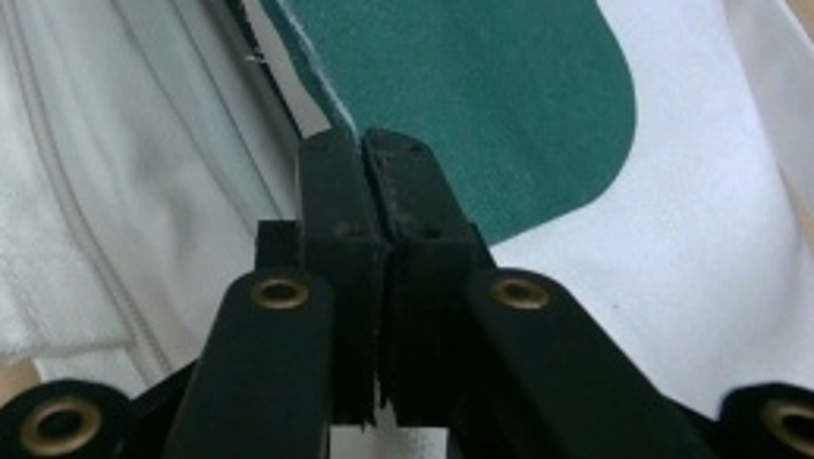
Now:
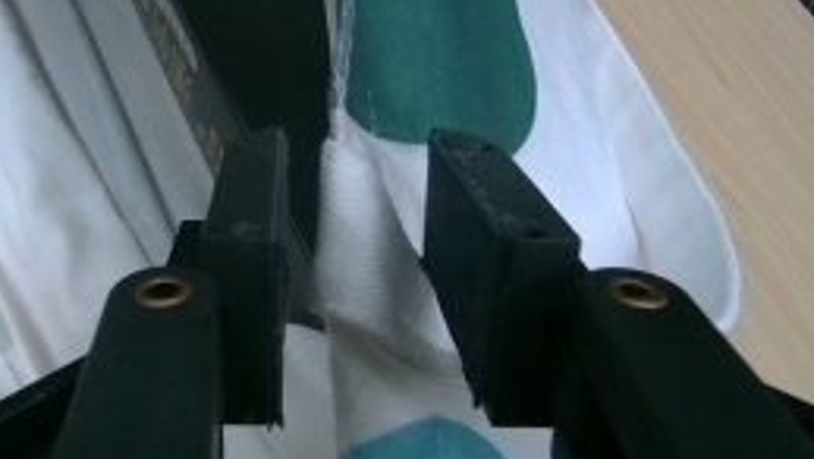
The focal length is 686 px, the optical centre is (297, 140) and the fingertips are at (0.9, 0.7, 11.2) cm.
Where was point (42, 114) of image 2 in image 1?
[138, 75]
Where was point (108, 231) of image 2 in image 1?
[213, 209]
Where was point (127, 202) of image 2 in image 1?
[227, 177]
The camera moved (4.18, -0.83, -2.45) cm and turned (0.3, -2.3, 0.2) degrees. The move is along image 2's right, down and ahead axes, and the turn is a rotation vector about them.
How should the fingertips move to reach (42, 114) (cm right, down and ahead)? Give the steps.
In image 1: (138, 75)
Lens distortion: small
Without the rotation = (138, 75) rotated by (-0.3, 2.3, -0.2) degrees = (167, 80)
Shift in x = 167 − 42 = 125 px
Pixels from centre = 167 − 297 = -130 px
Depth = (focal length × move right − pixels from centre × move ahead) ÷ shift = (686 × 4.18 − (-130) × (-2.45)) ÷ 125 = (2867.48 − 318.5) ÷ 125 = 2548.98 ÷ 125 = 20.4 cm
Right of the camera = (x − centre x) × depth ÷ focal length = (42 − 297) × 20.4 ÷ 686 = -7.6 cm
Down from the camera = (y − centre y) × depth ÷ focal length = (114 − 140) × 20.4 ÷ 686 = -0.8 cm
From the fingertips = (right, down, depth) − fingertips = (-7.6, -0.8, 20.4) − (0.9, 0.7, 11.2) = (-8.5, -1.5, 9.2) cm
Would closing now pinch that exact spot? no
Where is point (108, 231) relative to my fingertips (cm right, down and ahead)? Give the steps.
In image 1: (213, 209)
Lens distortion: small
Without the rotation = (213, 209) rotated by (-0.3, 2.3, -0.2) degrees = (241, 213)
Shift in x = 241 − 108 = 133 px
Pixels from centre = 241 − 297 = -56 px
Depth = (focal length × move right − pixels from centre × move ahead) ÷ shift = (686 × 4.18 − (-56) × (-2.45)) ÷ 133 = (2867.48 − 137.2) ÷ 133 = 2730.28 ÷ 133 = 20.5 cm
Right of the camera = (x − centre x) × depth ÷ focal length = (108 − 297) × 20.5 ÷ 686 = -5.6 cm
Down from the camera = (y − centre y) × depth ÷ focal length = (231 − 140) × 20.5 ÷ 686 = 2.7 cm
From the fingertips = (right, down, depth) − fingertips = (-5.6, 2.7, 20.5) − (0.9, 0.7, 11.2) = (-6.5, 2.0, 9.3) cm
Would closing now pinch that exact spot? no
